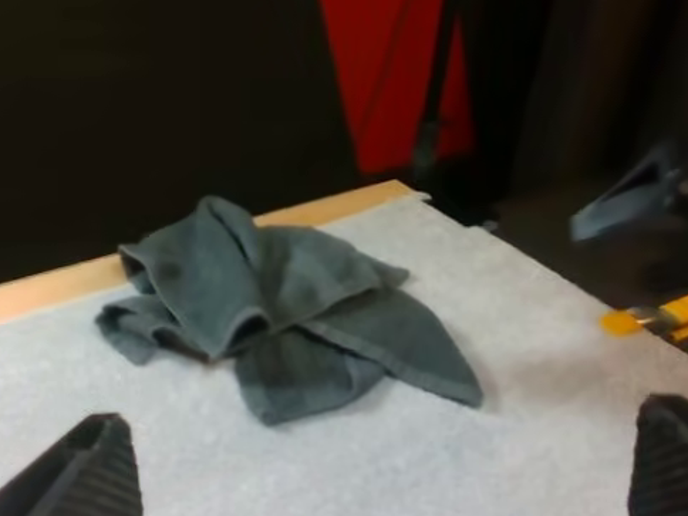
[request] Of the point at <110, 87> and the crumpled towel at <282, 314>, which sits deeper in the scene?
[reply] The point at <110, 87> lies farther out.
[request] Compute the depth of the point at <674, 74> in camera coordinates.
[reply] Roughly 147.5 cm.
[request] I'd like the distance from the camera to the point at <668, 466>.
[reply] 9.3 cm or so.
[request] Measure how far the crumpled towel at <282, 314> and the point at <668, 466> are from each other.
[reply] Roughly 61.0 cm in a straight line.
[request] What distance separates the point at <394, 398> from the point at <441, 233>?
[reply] ~27.6 cm
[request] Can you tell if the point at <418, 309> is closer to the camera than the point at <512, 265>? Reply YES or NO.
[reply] YES
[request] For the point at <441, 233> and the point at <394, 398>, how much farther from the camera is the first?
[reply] 23.2 cm.
